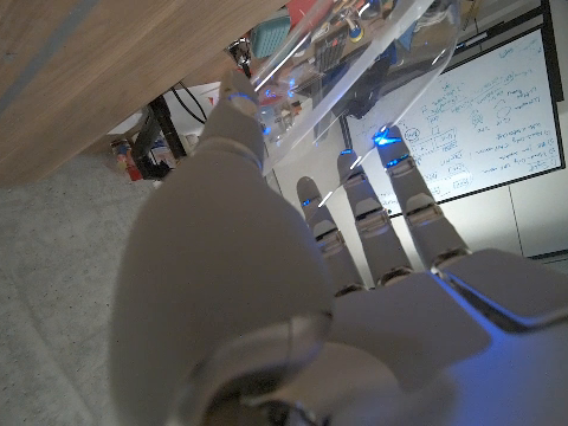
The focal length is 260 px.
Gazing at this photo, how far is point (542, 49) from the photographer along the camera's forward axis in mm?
1445

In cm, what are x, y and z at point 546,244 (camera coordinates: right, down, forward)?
(202.3, 22.3, 188.2)

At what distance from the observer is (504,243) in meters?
1.986

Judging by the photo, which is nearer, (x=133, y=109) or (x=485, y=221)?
(x=133, y=109)

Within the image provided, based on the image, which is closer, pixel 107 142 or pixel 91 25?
pixel 91 25

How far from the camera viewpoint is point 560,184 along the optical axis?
1.758m

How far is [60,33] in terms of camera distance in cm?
39.2

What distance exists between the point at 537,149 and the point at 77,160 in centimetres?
245.5

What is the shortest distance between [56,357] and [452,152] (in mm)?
2219

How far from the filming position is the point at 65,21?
0.376 meters

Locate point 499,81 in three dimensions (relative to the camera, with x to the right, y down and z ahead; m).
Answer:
(1.322, -0.738, 1.552)

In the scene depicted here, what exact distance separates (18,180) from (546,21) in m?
2.494

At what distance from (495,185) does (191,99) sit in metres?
1.916

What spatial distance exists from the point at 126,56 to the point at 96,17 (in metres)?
0.106

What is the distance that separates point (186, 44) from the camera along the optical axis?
52.2cm

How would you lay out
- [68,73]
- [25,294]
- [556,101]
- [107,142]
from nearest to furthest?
[68,73], [25,294], [107,142], [556,101]

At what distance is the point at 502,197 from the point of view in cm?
191.0

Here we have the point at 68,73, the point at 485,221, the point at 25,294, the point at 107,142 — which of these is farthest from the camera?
the point at 485,221

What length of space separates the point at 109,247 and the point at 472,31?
2.223m

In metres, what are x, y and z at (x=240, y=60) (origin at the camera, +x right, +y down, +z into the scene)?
(-0.113, -0.375, 0.736)

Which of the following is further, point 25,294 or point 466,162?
point 466,162

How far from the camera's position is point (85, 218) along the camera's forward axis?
3.458 ft

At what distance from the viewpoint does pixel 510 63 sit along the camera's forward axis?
1.512 m
